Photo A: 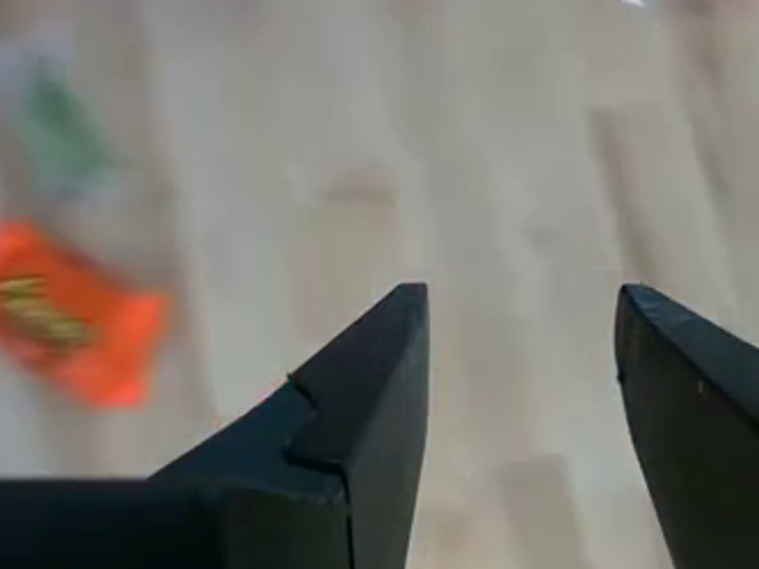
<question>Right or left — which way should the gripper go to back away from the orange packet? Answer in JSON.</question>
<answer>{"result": "right"}</answer>
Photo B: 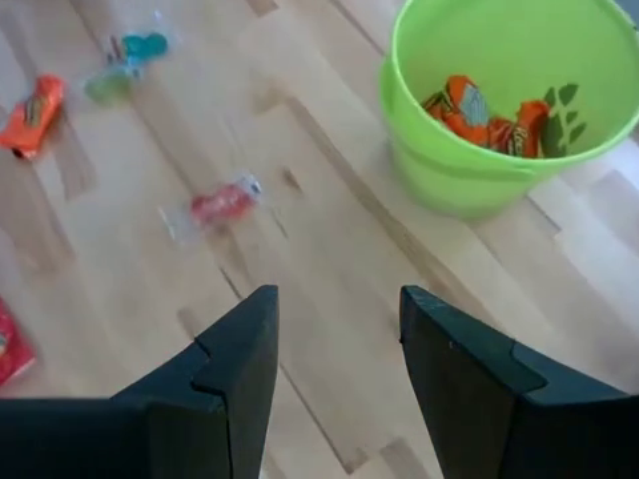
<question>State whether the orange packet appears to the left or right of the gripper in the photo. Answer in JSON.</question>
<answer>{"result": "left"}</answer>
